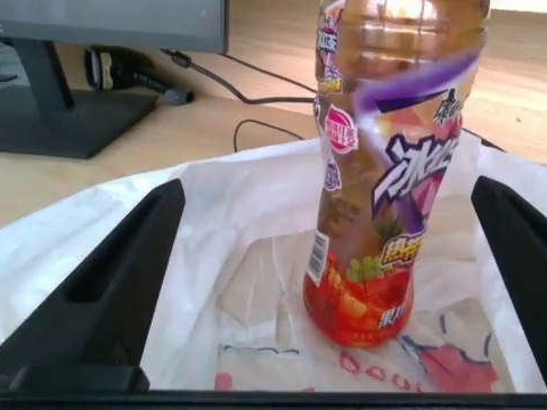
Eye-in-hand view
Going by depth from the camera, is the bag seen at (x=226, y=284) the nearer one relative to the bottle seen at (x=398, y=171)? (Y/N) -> N
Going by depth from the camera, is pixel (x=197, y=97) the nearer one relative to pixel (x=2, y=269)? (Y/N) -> N
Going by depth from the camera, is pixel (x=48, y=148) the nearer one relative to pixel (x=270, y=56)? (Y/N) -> Y
